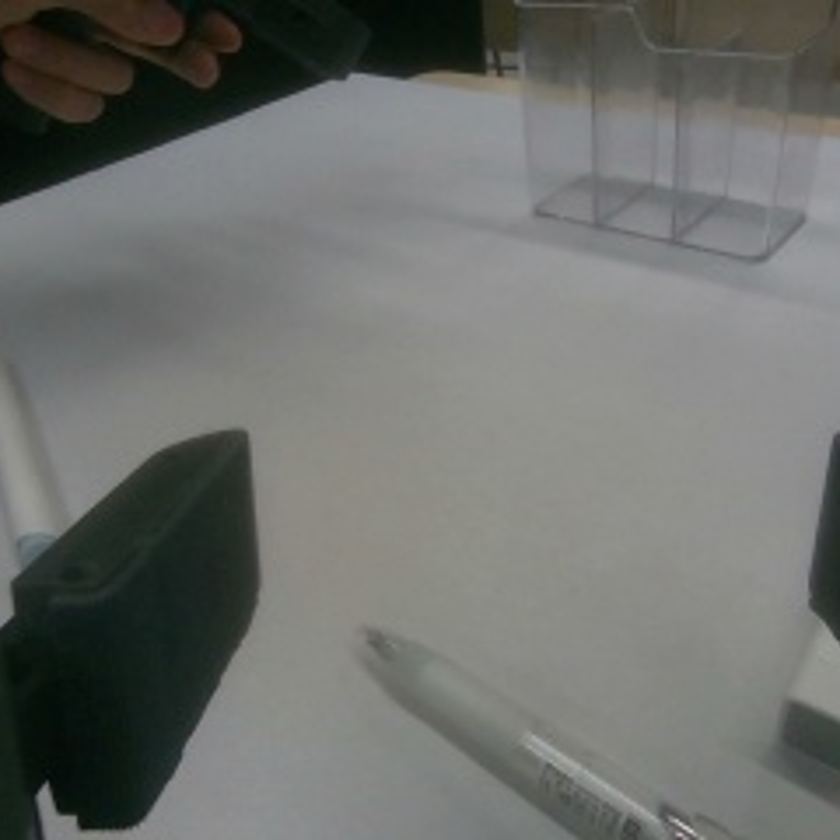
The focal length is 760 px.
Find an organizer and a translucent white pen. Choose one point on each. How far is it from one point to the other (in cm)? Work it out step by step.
Organizer: at (673, 85), depth ≈ 31.1 cm
Translucent white pen: at (544, 764), depth ≈ 17.1 cm
Gap across the image ≈ 22.7 cm
Depth gap = 31.1 − 17.1 = 14.0 cm
Distance = √(gap across the image² + depth gap²) = √(22.7² + 14.0²) = 26.7 cm
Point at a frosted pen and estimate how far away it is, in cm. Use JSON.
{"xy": [19, 456], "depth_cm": 27.9}
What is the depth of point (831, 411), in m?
0.254
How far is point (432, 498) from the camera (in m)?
0.244
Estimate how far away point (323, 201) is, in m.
0.450
